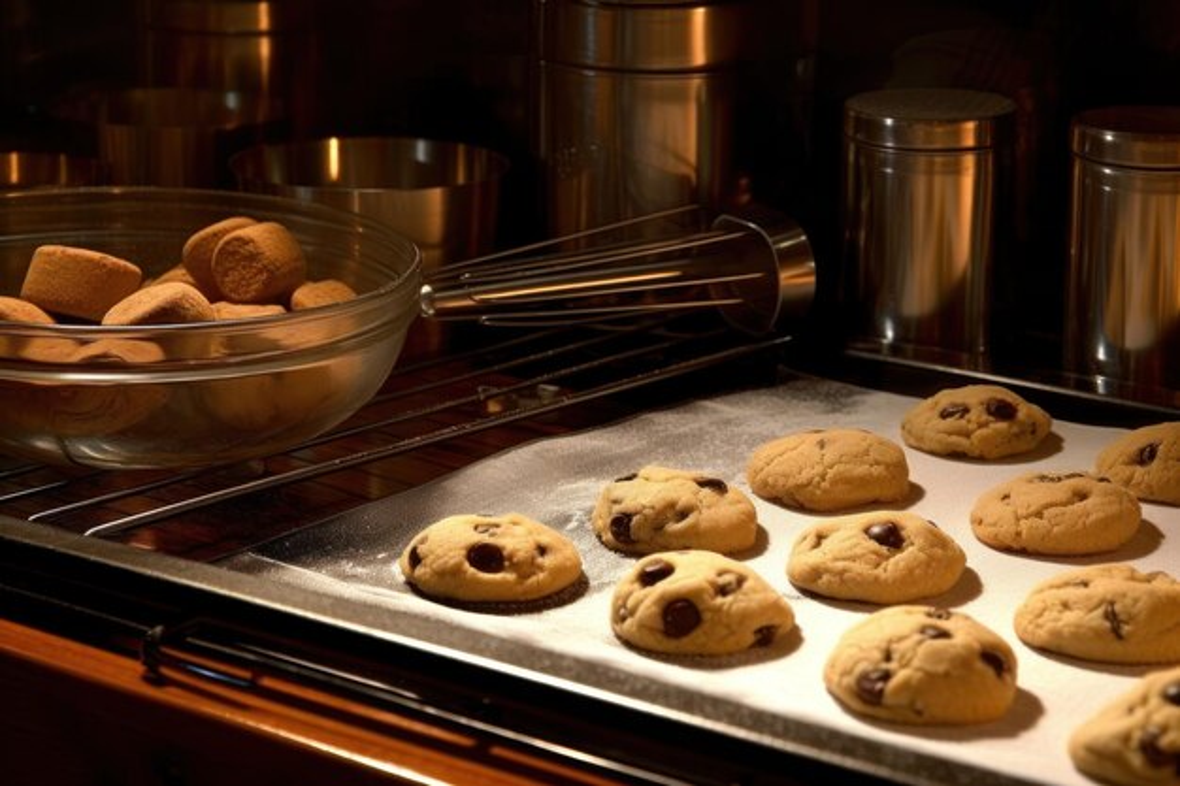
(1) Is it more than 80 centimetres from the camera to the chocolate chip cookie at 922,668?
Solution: yes
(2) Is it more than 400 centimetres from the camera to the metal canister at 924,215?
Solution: no
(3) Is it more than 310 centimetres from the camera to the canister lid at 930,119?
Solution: no
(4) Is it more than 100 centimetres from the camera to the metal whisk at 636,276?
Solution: yes
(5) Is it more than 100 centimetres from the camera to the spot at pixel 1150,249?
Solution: yes
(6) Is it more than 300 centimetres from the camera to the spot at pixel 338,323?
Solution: no
